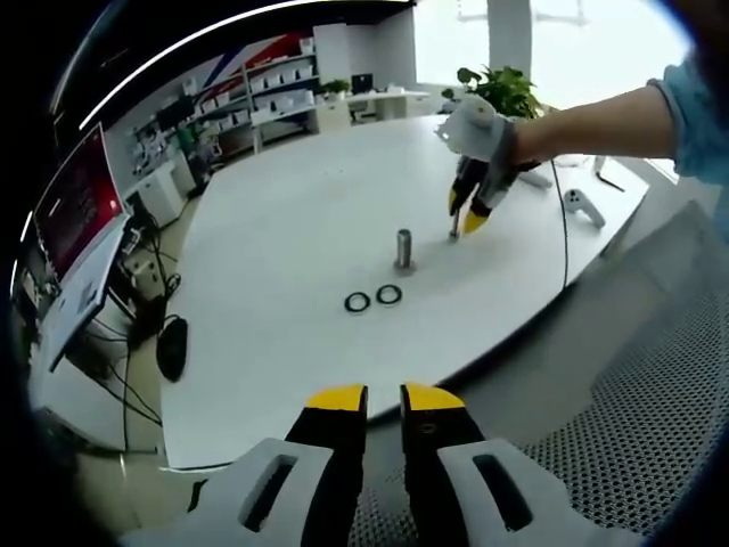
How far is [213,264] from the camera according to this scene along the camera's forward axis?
41.1 centimetres

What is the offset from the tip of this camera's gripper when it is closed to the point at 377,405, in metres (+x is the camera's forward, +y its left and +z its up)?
(0.108, -0.001, -0.086)

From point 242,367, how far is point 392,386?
19.7 centimetres

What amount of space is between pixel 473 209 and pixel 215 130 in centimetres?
571.3

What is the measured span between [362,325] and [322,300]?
72 mm

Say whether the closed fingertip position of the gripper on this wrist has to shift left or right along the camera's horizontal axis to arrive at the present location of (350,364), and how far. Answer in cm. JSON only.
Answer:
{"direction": "left", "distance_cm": 3.1}

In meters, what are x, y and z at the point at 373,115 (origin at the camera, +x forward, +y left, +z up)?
(3.798, 0.120, 3.034)

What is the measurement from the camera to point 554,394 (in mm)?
207

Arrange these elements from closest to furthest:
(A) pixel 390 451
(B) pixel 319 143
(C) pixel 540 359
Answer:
(A) pixel 390 451 → (C) pixel 540 359 → (B) pixel 319 143

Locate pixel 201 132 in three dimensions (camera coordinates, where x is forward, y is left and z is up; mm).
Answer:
(3336, 3766, 3051)

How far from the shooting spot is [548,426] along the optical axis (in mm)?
183

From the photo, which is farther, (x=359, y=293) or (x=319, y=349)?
(x=359, y=293)

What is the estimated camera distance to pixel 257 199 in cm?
57.9

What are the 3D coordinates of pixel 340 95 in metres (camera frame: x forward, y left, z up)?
(2.592, 0.542, 2.503)

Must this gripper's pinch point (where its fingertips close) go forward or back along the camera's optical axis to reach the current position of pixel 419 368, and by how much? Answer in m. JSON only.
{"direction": "forward", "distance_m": 0.132}

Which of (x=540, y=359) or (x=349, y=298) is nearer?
(x=540, y=359)

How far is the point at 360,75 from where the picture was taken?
2.719m

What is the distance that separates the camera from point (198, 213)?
598 millimetres

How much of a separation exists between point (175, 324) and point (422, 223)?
0.486 meters

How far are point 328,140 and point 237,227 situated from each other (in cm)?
62.9

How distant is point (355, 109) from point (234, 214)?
4285 millimetres

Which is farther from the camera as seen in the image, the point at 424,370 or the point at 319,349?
the point at 319,349

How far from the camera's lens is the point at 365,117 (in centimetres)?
381.9

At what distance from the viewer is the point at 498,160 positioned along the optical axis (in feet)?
0.790

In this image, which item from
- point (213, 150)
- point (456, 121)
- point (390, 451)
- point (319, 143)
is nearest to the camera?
point (390, 451)

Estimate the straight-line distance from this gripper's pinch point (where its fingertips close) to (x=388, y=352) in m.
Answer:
0.154

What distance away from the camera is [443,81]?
2771 millimetres
